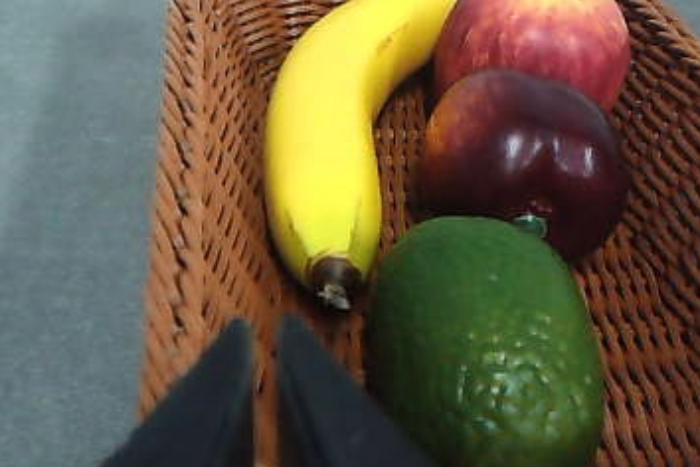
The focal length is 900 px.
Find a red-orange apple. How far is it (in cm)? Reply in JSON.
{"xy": [534, 30], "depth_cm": 31.6}
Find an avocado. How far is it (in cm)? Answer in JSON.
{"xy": [485, 349], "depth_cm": 19.9}
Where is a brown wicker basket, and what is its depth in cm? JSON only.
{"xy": [192, 185], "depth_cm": 24.1}
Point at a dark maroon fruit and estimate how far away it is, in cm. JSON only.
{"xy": [526, 155], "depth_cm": 27.0}
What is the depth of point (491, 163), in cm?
27.2
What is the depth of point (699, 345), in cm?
27.2
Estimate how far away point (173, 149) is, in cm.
25.7
